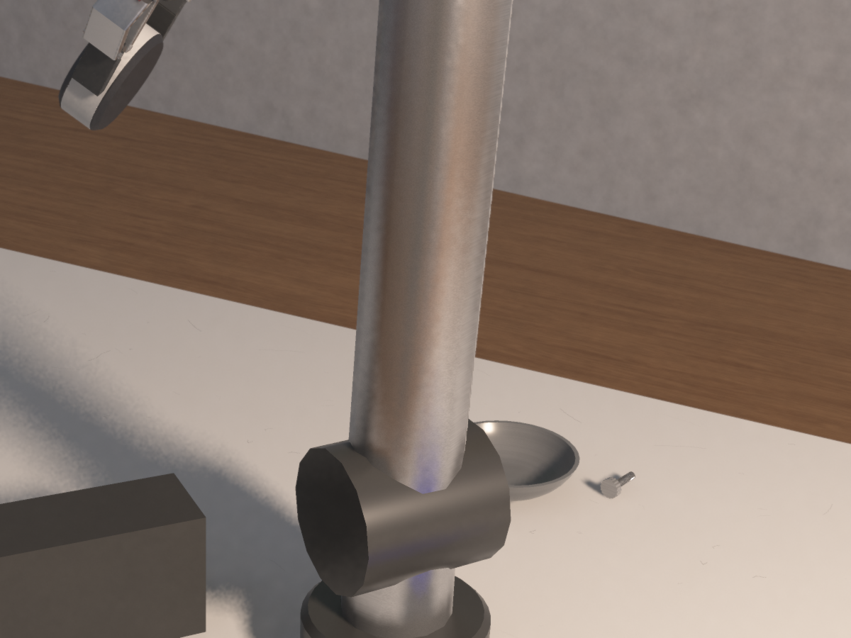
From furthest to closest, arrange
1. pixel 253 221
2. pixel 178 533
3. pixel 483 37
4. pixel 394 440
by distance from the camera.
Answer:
pixel 253 221 > pixel 178 533 > pixel 394 440 > pixel 483 37

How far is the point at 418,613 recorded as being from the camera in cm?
85.3

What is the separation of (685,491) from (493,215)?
2.95 m

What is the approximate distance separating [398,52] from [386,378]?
0.17 m

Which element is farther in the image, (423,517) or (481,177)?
(423,517)

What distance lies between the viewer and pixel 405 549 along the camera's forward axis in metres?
0.82

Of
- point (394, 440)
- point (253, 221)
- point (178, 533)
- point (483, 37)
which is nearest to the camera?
point (483, 37)

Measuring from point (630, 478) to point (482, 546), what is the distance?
275 mm

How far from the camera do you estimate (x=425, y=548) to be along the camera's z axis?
0.82 metres

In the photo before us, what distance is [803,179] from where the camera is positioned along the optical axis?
3.78 m

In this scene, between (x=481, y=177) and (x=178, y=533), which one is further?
(x=178, y=533)

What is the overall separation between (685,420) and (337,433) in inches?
10.66

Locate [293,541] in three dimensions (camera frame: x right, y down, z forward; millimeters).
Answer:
(-85, 144, 1013)

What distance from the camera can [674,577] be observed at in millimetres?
997

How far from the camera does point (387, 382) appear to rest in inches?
31.35

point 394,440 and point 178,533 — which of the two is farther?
point 178,533

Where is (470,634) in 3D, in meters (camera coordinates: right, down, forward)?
(0.025, 0.174, 0.864)

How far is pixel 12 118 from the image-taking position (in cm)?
461.8

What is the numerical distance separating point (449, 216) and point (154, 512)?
0.26 meters

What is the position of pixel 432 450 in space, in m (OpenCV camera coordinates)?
(0.003, 0.068, 0.812)

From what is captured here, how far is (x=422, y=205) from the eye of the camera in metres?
0.75

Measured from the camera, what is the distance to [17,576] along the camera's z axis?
0.84 meters

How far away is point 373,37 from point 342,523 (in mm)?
3574
